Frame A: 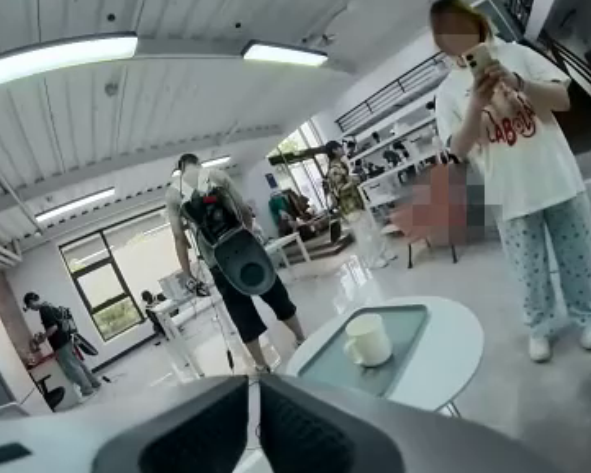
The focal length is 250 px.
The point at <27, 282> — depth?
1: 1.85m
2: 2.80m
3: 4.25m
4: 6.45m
2
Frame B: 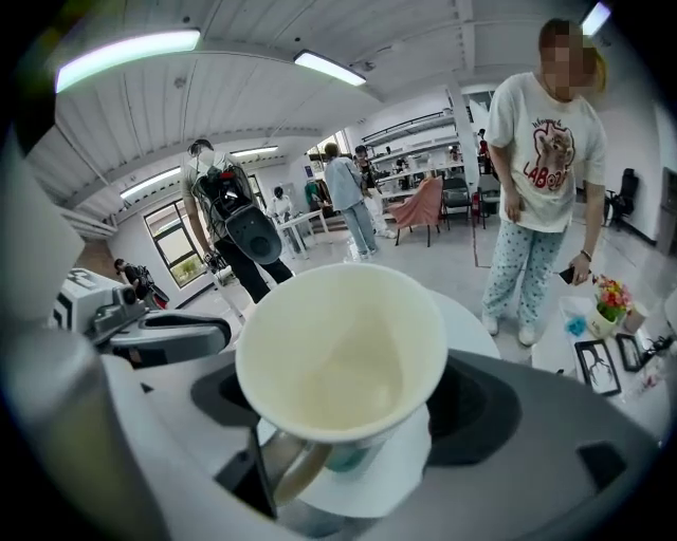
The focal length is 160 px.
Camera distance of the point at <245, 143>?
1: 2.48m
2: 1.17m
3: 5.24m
1
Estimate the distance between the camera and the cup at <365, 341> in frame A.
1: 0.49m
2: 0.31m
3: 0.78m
1
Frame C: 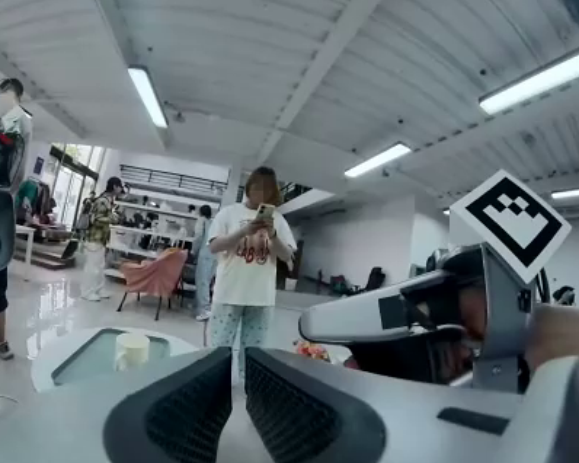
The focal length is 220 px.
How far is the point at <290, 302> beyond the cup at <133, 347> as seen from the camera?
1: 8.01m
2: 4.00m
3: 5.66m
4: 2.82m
2
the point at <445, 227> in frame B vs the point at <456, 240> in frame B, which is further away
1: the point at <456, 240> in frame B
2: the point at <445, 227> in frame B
2
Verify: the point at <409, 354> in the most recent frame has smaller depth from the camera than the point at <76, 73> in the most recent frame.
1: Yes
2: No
1
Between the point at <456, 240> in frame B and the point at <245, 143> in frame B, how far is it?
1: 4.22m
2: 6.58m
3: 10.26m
1
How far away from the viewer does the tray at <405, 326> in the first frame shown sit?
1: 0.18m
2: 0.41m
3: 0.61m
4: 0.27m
3
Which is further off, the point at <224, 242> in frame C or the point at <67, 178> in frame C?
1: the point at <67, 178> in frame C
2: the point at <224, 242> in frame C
1
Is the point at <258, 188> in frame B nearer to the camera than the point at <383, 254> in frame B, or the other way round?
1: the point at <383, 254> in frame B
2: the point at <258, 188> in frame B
1
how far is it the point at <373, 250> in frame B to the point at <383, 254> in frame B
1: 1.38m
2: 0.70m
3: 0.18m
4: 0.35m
3
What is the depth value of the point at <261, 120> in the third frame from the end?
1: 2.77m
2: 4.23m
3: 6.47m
2
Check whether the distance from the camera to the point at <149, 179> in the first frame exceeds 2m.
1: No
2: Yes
2
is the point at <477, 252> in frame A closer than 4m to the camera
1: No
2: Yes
2
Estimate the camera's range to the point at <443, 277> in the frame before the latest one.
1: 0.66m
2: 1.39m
2
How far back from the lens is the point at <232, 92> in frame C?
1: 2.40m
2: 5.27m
1
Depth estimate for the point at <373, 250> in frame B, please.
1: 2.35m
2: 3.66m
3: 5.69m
1
